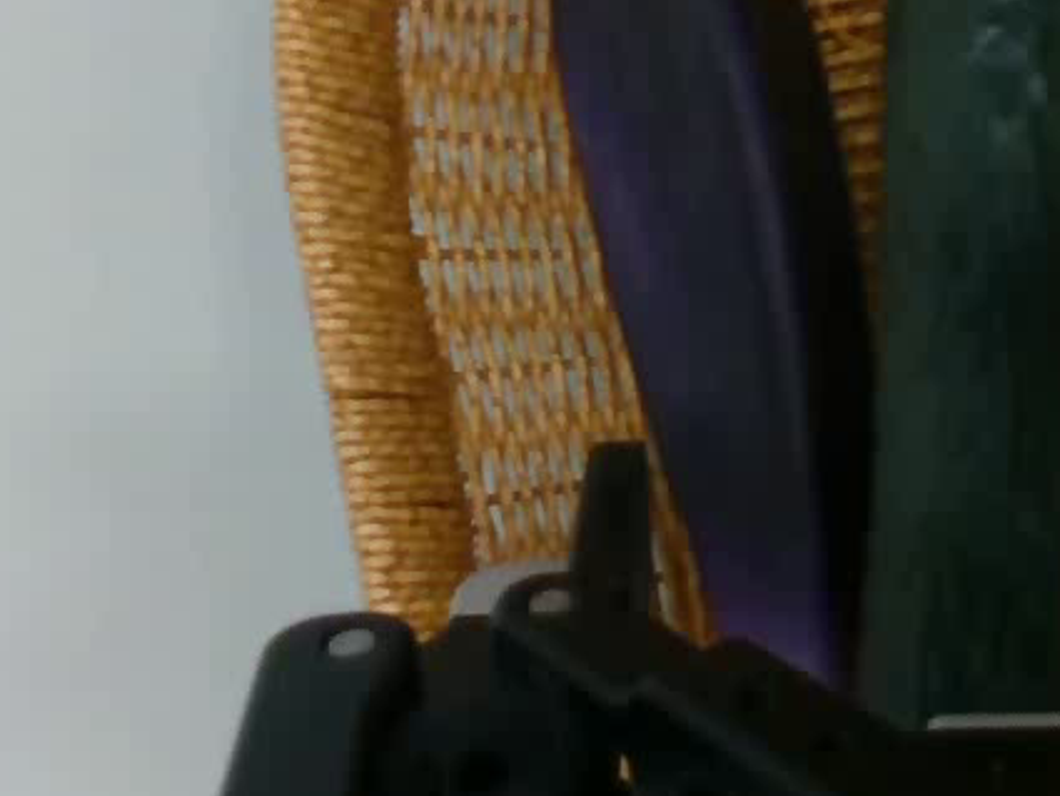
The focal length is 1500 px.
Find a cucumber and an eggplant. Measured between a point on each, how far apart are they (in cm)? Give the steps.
Cucumber: at (1018, 210), depth ≈ 22.1 cm
Eggplant: at (692, 160), depth ≈ 26.5 cm
Difference in the image plane ≈ 5.0 cm
Depth difference = 26.5 - 22.1 = 4.4 cm
Straight-line distance = √(difference in the image plane² + depth difference²) = √(5.0² + 4.4²) = 6.7 cm
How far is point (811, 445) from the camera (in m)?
0.254
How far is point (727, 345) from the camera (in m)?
0.263
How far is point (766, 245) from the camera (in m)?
0.258
